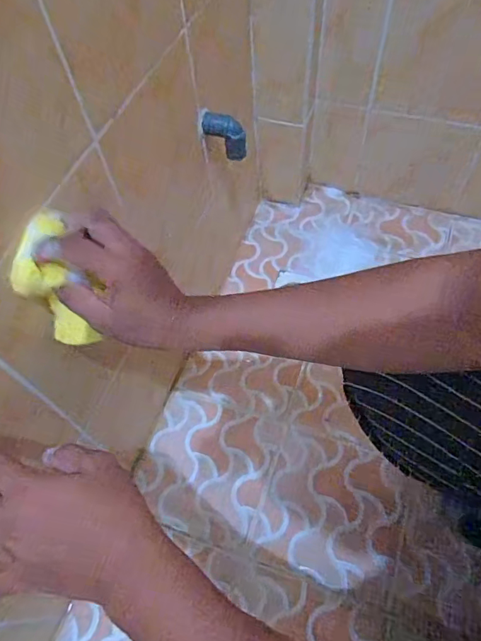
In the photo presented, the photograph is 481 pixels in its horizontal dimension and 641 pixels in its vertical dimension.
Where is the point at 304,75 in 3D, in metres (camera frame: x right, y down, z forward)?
(0.109, -0.414, 0.769)

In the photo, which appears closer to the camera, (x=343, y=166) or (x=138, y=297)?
(x=138, y=297)

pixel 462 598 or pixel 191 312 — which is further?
pixel 462 598

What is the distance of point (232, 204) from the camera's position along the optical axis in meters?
0.967

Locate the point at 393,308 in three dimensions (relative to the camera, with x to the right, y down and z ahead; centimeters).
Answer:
(11.5, -0.9, 33.7)

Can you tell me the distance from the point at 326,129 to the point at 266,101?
0.127 metres

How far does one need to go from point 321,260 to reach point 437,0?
0.444m

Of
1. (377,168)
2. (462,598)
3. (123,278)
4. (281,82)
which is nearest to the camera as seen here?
(123,278)

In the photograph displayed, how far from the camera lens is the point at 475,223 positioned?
0.918m

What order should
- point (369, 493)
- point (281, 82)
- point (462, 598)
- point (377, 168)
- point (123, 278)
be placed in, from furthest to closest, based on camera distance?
point (377, 168)
point (281, 82)
point (369, 493)
point (462, 598)
point (123, 278)

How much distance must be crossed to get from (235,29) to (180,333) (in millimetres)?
582

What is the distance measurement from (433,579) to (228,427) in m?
0.348

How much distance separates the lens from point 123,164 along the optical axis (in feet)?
2.855

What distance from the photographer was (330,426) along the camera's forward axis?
70.7 centimetres

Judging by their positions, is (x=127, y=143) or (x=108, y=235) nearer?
(x=108, y=235)

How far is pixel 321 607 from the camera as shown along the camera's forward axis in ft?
1.927

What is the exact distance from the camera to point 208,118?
0.606 metres

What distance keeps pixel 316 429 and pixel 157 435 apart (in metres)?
0.252

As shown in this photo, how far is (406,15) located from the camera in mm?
677

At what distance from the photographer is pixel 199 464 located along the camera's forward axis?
27.50 inches

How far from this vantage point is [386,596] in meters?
0.582

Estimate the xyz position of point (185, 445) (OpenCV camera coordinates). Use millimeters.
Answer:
(-86, 198, 715)

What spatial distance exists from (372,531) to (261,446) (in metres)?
0.197
